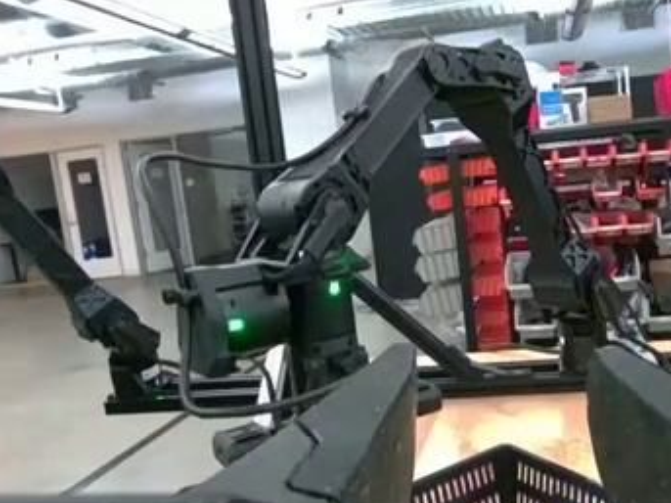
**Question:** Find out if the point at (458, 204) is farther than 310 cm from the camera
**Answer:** No

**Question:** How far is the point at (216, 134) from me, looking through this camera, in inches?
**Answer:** 200.9 in from the camera.

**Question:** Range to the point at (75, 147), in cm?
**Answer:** Looks like 521.4 cm.

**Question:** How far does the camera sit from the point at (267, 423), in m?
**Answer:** Somewhere near 0.508 m.

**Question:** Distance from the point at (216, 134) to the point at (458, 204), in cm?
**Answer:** Looks like 312.4 cm.

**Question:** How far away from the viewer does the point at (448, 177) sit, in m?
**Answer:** Somewhere near 2.448 m.

